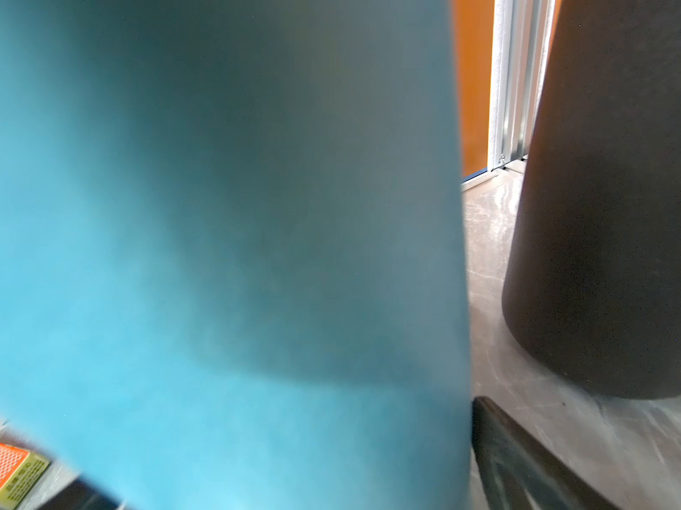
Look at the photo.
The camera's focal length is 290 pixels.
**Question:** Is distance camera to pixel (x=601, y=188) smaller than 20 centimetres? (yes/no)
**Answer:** Yes.

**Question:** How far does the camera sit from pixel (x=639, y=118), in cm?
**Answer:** 10.0

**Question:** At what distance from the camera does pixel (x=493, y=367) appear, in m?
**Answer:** 0.189

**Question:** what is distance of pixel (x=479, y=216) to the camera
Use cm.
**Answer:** 30.1

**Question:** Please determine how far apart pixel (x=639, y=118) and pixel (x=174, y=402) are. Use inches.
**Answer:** 6.8

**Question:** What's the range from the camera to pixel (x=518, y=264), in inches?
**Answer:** 6.8

